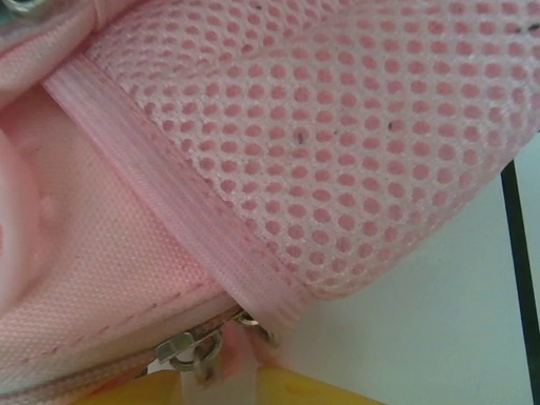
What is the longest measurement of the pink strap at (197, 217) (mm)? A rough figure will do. 53 millimetres.
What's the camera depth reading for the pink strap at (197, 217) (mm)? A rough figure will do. 62 millimetres.
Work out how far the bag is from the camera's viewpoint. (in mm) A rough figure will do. 63 millimetres.
